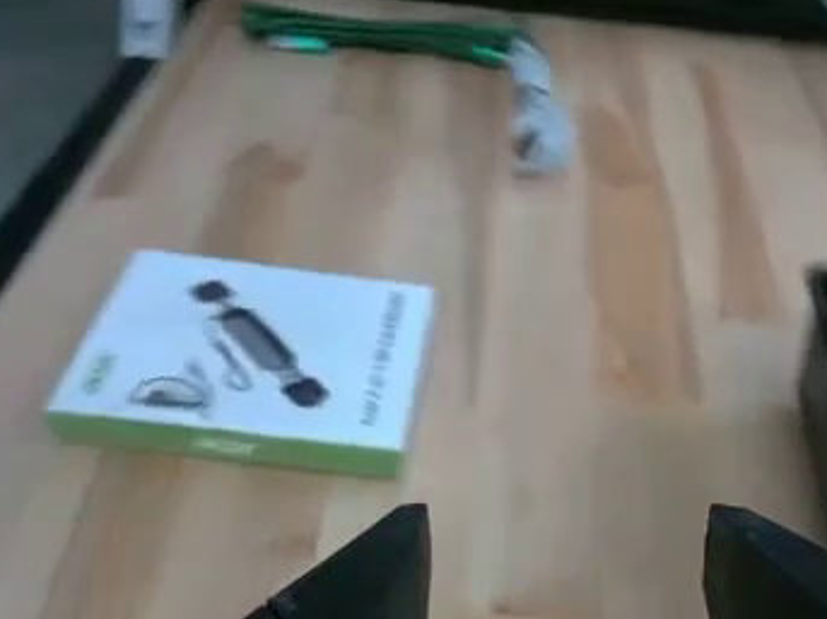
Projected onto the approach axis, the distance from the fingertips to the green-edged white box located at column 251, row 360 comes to 0.16 m.
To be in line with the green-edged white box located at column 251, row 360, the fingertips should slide 0.10 m left.
